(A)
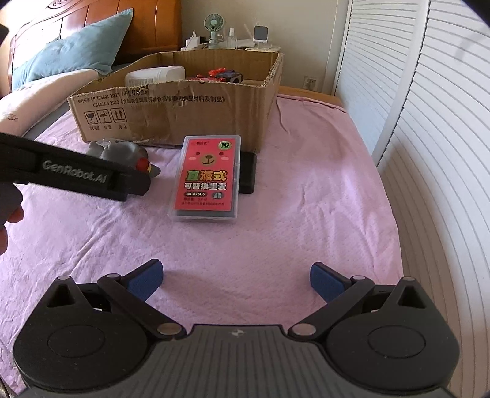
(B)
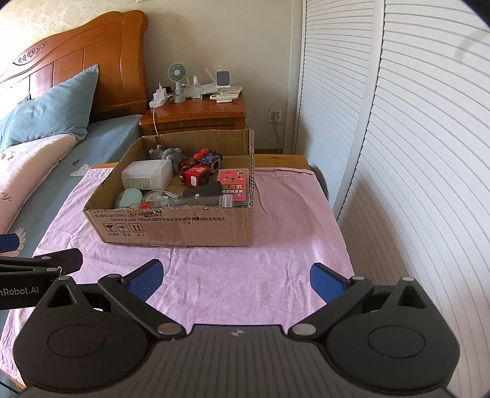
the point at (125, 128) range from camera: 89 centimetres
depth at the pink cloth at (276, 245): 33 centimetres
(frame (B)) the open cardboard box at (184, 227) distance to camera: 29 centimetres
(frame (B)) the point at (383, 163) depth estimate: 45 centimetres
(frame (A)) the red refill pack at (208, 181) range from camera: 18 centimetres
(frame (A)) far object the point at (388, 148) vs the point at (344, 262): The point at (388, 148)
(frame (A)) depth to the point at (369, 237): 16 centimetres
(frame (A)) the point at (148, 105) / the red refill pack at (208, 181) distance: 11 centimetres
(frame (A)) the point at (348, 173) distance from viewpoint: 22 centimetres
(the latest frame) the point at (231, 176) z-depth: 39 centimetres
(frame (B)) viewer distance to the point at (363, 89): 51 centimetres
